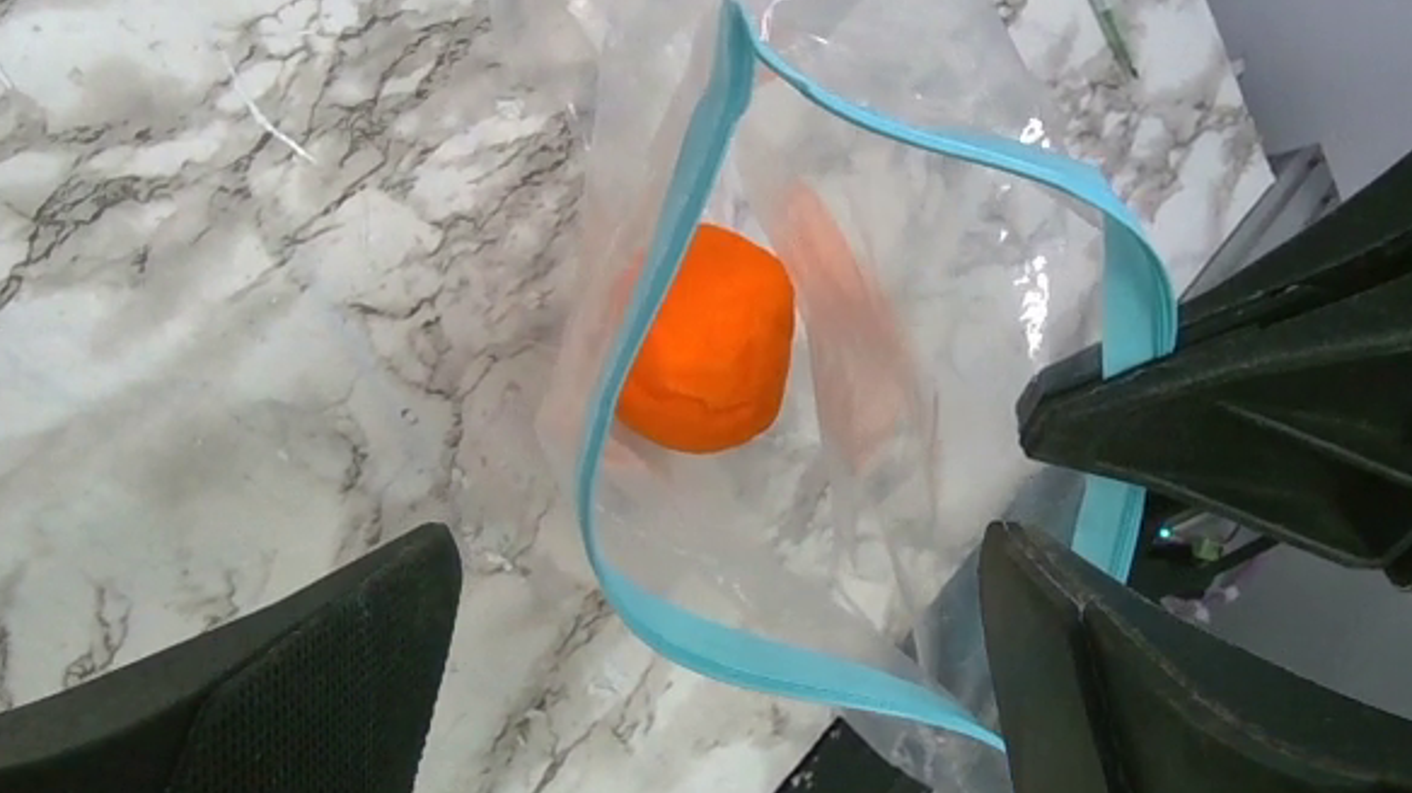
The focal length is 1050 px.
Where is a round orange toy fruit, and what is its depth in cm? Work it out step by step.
Position in the image: (704, 388)
Edges: (676, 449), (770, 253)
Size in pixels = sqrt((770 - 676)**2 + (449 - 253)**2) = 217 px
Real size ~ 6.9 cm
Distance from the camera = focal length * real size / size in pixels = 1050 * 6.9 / 217 = 33.4 cm
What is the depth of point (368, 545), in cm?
33.0
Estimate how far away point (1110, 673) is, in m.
0.10
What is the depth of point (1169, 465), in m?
0.21
